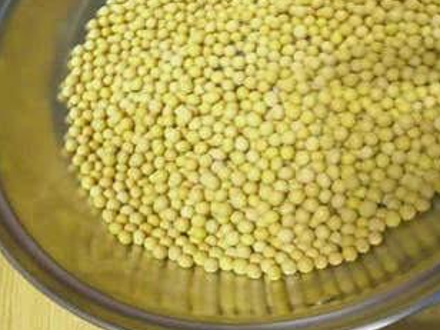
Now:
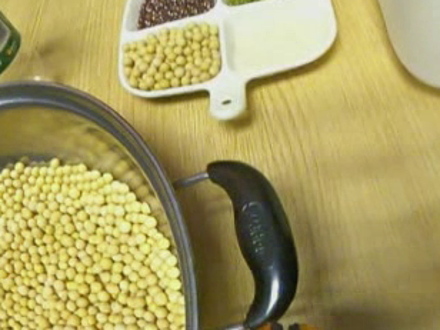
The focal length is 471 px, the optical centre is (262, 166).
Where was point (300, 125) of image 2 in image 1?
out of view
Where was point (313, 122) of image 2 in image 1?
out of view
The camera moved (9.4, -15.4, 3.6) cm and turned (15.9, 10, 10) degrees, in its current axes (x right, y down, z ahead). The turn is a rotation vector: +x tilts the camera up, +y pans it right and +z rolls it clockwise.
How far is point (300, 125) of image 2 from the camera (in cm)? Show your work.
In image 1: out of view, so can't triangulate
Depth ≈ 27.4 cm
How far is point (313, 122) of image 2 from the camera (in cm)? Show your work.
In image 1: out of view, so can't triangulate
Depth ≈ 27.4 cm
